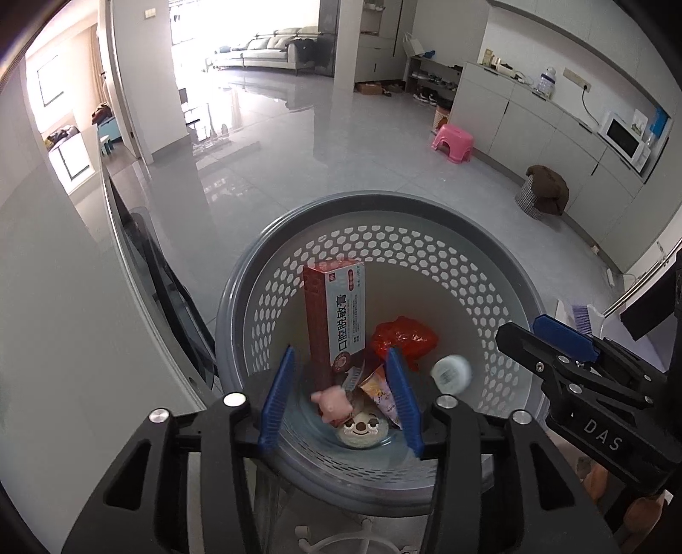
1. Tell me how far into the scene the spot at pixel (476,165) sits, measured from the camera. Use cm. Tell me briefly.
The depth of the spot at pixel (476,165) is 180.6 cm.
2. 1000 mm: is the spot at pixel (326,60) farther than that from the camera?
Yes
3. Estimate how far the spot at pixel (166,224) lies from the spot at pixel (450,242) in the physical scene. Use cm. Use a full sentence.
Taking depth into account, the spot at pixel (450,242) and the spot at pixel (166,224) are 148.3 cm apart.
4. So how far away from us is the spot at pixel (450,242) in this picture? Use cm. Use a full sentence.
The z-distance from the camera to the spot at pixel (450,242) is 25.5 cm.
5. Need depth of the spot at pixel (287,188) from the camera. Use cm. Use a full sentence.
In this image, the depth of the spot at pixel (287,188) is roughly 140.9 cm.
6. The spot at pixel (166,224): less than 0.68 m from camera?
No
